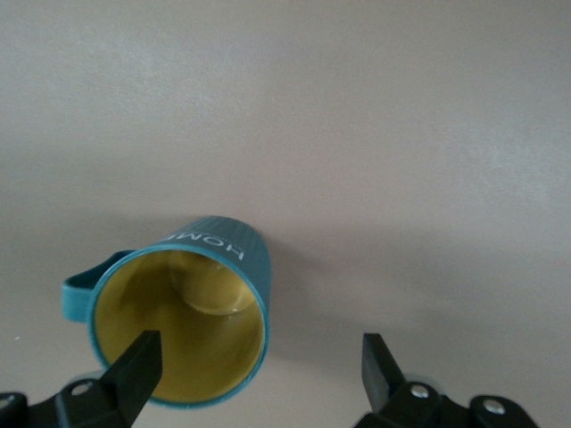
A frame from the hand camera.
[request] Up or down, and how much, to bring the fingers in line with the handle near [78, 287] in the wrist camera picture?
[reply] 0.021 m up.
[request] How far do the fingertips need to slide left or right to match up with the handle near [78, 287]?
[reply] 0.097 m to the left.
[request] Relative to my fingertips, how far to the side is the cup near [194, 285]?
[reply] 0.057 m to the left.
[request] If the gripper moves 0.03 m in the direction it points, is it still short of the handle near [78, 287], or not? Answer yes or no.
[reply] No.
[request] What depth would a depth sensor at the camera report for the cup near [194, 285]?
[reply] 0.255 m.
